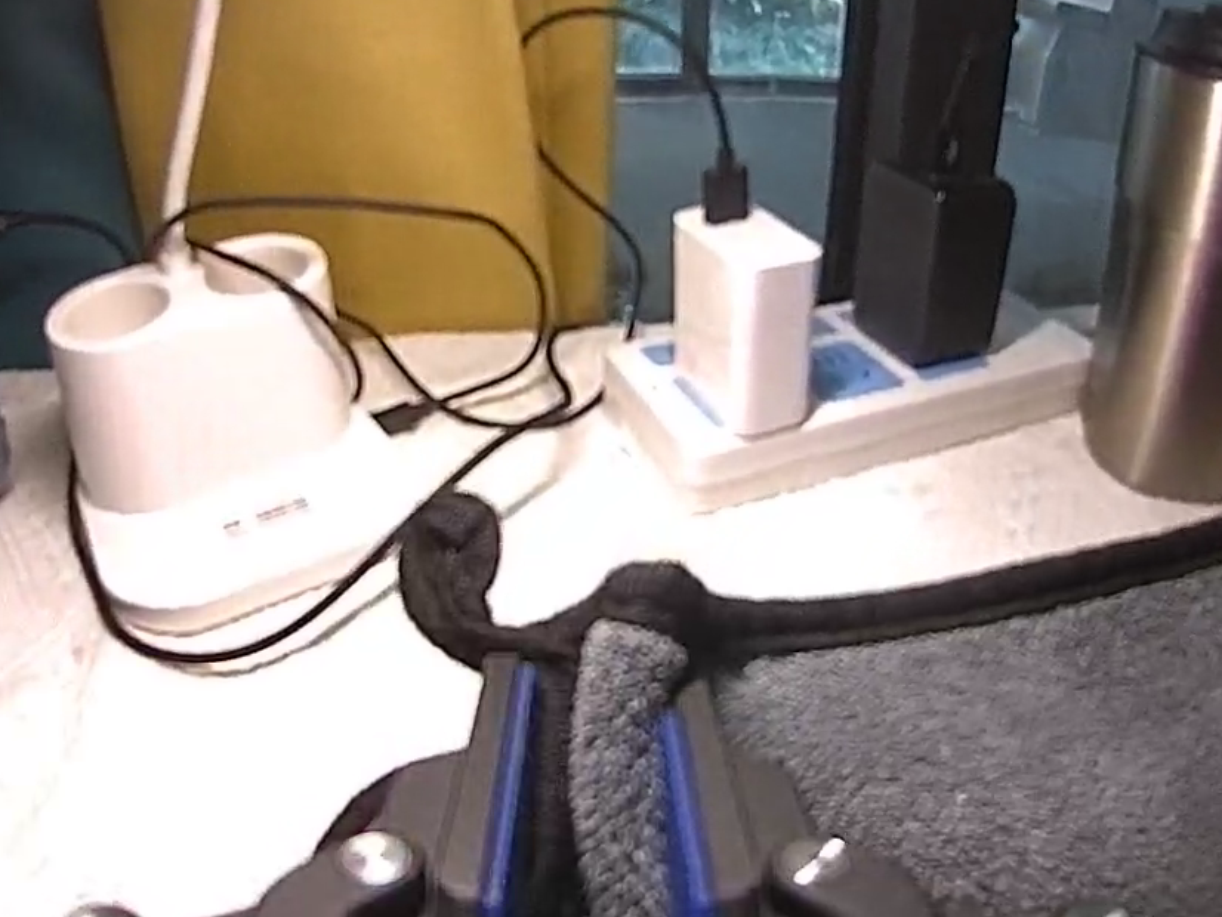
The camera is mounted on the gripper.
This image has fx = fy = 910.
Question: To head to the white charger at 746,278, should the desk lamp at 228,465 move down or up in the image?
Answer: up

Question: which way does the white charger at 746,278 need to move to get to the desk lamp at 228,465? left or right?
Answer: left

